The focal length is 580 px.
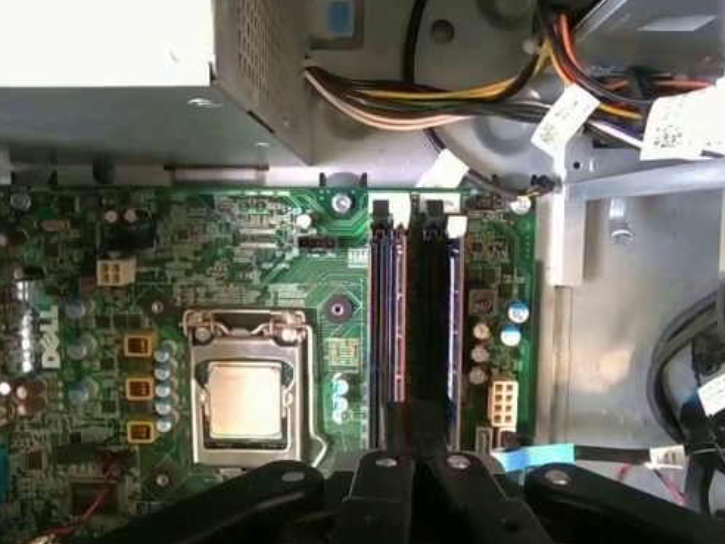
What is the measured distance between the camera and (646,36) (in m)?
0.19

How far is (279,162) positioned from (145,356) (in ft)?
0.31

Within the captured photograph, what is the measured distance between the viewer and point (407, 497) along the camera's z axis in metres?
0.10

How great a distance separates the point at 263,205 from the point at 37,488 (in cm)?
15.9

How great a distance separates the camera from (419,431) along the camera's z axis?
14.4 centimetres

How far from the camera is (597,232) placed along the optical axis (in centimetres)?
25.3

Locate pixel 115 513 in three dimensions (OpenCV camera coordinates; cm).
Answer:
(-10.7, 10.5, 25.2)

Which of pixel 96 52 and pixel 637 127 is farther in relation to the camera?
pixel 637 127

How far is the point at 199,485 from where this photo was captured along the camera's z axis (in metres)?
0.25

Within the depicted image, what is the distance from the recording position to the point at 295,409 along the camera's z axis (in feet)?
0.79

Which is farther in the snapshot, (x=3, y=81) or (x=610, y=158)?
(x=610, y=158)

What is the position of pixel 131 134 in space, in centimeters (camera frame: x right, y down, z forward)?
(-6.1, -3.6, 15.4)

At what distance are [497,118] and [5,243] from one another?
207 millimetres

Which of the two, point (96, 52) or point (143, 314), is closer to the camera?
point (96, 52)

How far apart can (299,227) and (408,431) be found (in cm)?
11.6

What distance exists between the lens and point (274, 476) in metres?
0.11

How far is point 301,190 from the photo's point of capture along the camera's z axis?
0.780 feet

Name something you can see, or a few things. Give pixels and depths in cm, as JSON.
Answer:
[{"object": "power supply", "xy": [55, 3], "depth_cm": 9.3}, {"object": "green motherboard", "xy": [69, 252], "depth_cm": 24.1}, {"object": "blue stick", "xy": [456, 326], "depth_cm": 22.0}, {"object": "processor socket", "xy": [246, 400], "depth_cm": 24.0}]
